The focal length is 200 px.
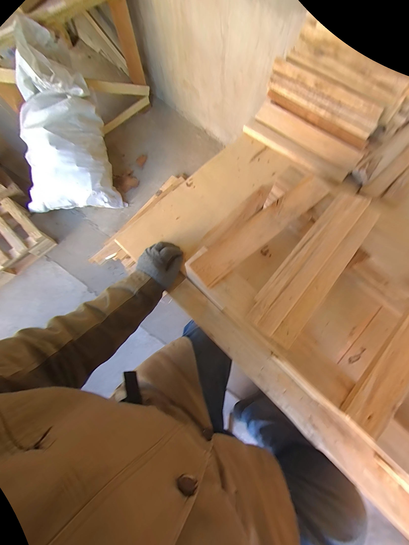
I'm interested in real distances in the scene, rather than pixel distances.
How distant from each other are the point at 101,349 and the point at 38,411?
188mm

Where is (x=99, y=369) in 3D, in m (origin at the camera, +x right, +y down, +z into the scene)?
(-0.515, 0.472, 0.966)

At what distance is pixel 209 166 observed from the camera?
614 millimetres

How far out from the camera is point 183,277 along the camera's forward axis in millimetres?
504

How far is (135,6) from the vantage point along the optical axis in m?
1.13

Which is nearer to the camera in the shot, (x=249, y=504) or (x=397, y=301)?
(x=249, y=504)

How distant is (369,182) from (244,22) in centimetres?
88.2

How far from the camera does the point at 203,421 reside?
39.4cm

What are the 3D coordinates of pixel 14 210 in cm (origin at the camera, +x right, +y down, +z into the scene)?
(-107.5, -34.9, 112.1)

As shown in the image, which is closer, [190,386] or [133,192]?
[190,386]

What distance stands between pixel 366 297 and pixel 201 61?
1450 mm

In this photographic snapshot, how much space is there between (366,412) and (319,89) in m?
0.79

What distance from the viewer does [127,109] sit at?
4.872 ft

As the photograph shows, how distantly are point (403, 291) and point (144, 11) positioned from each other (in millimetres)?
1903

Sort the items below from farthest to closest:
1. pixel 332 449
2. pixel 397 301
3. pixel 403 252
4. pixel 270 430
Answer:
pixel 270 430 → pixel 403 252 → pixel 397 301 → pixel 332 449

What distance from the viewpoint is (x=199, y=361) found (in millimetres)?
518

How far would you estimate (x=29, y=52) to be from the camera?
100.1 centimetres

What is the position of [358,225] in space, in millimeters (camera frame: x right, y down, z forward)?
(318, -97, 408)

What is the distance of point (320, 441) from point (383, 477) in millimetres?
131

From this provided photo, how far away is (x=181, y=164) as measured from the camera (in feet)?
4.69

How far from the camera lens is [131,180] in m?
1.39

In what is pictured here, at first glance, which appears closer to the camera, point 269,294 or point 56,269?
point 269,294

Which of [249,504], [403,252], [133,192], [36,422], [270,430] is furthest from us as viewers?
[133,192]
